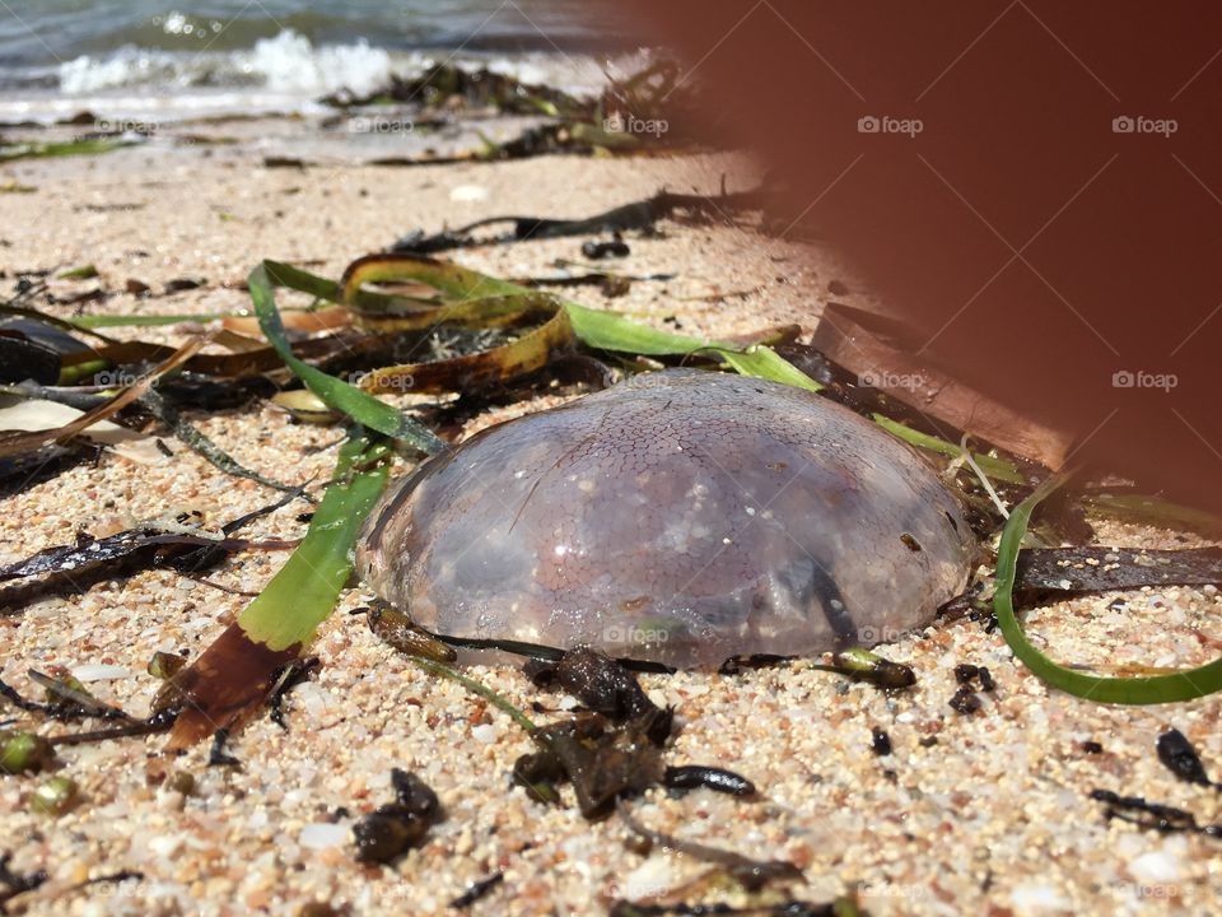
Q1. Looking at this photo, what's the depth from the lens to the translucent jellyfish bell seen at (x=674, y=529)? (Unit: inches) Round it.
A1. The translucent jellyfish bell seen at (x=674, y=529) sits about 17 in away.

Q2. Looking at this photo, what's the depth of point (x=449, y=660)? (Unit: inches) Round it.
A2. Point (x=449, y=660) sits about 17 in away.

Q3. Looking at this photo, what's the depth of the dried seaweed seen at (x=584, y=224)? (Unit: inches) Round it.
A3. The dried seaweed seen at (x=584, y=224) sits about 30 in away.

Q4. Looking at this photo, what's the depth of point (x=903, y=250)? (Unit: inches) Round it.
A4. Point (x=903, y=250) sits about 14 in away.

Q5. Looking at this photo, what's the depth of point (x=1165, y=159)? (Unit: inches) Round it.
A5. Point (x=1165, y=159) sits about 13 in away.

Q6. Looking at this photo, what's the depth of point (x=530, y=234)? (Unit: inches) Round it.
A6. Point (x=530, y=234) sits about 30 in away.

